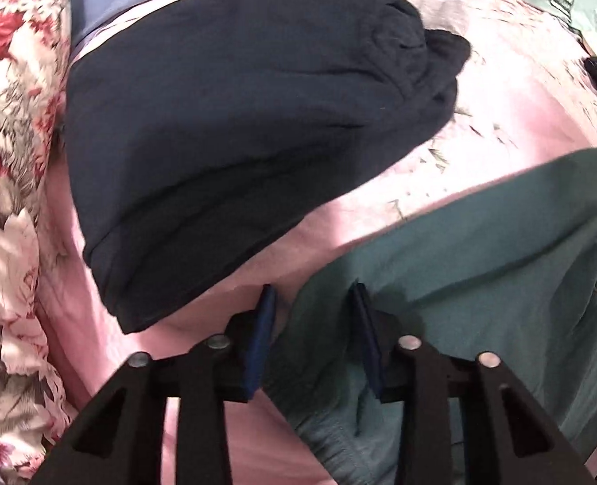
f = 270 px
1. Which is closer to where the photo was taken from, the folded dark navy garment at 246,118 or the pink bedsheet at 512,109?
The folded dark navy garment.
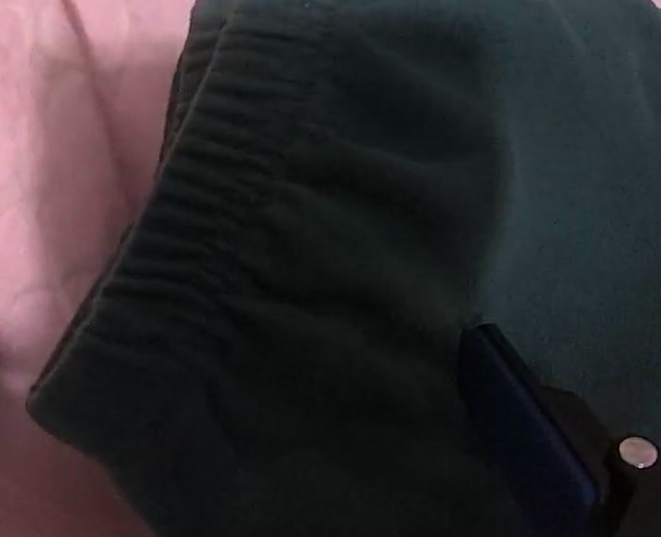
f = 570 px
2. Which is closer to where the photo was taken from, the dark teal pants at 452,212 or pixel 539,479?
Pixel 539,479.
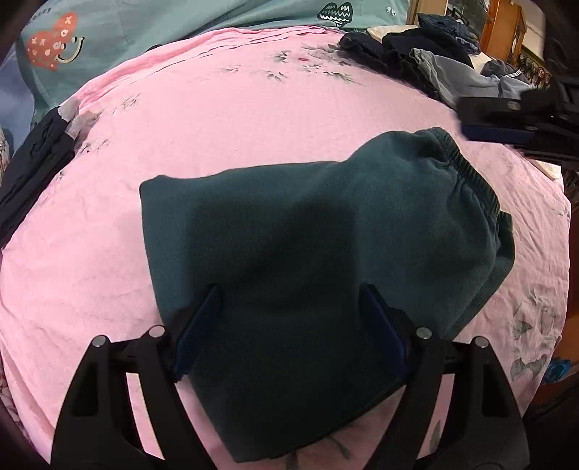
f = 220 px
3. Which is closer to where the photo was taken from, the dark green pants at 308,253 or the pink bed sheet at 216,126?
The dark green pants.
